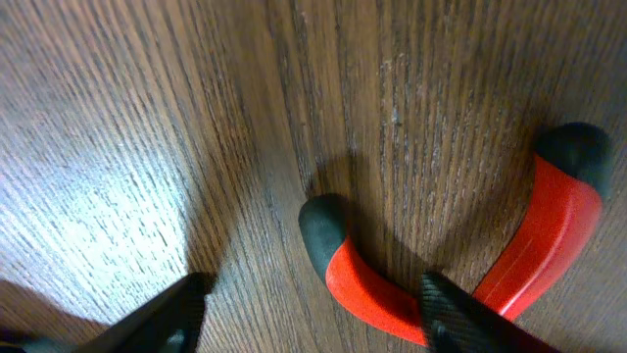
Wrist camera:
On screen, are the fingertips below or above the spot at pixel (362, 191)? below
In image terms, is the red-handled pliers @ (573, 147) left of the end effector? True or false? false
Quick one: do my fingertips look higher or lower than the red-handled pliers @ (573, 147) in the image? lower
